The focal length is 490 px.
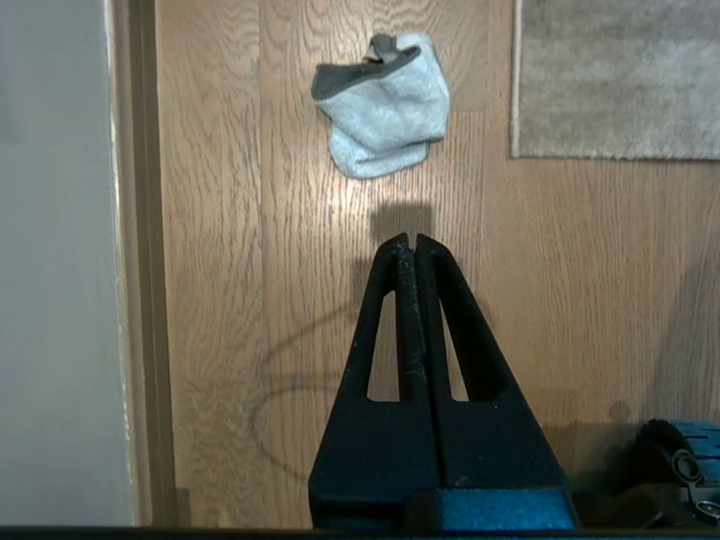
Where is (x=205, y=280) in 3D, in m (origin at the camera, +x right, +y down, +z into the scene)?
(-0.182, 0.013, 0.582)

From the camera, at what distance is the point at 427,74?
479mm

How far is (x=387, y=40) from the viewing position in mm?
509

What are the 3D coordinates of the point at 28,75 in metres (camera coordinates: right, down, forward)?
(-0.249, -0.146, 0.372)

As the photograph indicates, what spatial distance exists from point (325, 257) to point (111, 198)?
23.1 centimetres

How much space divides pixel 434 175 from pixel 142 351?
378 mm

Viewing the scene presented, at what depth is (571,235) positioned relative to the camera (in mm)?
561

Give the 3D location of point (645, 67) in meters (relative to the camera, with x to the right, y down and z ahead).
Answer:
(0.309, -0.219, 0.522)

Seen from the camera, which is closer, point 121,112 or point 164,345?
point 121,112

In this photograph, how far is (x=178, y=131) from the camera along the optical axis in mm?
561

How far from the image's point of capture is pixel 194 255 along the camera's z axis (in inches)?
22.77

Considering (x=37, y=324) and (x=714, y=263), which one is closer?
(x=37, y=324)

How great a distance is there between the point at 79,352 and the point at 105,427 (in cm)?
9.5

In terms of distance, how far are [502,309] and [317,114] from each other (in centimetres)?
31.0

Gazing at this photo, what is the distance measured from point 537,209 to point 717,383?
1.004ft

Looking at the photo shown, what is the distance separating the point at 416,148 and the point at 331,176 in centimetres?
10.1

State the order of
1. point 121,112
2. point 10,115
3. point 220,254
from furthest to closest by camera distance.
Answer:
point 220,254, point 121,112, point 10,115

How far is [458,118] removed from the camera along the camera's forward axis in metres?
0.549

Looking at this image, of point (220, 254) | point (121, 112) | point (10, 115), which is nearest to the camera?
point (10, 115)

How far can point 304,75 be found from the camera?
550 millimetres

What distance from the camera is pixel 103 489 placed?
49.1 cm

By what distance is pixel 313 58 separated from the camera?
0.547 m
